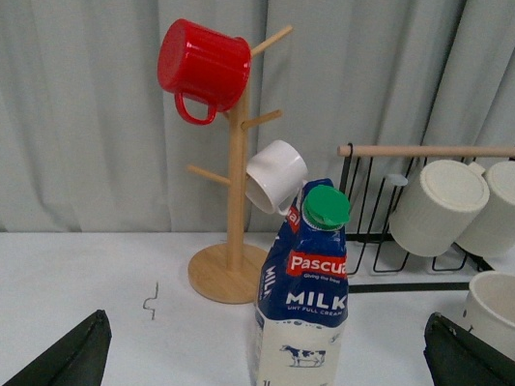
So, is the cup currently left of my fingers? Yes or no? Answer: Yes
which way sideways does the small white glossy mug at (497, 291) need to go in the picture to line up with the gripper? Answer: Left
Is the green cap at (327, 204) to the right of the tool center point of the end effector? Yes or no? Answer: Yes
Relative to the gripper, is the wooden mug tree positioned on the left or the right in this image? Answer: Left
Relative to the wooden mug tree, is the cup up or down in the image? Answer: Up
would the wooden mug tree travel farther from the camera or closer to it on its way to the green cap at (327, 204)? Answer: Closer
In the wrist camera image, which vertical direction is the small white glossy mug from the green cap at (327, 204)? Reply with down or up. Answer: Down
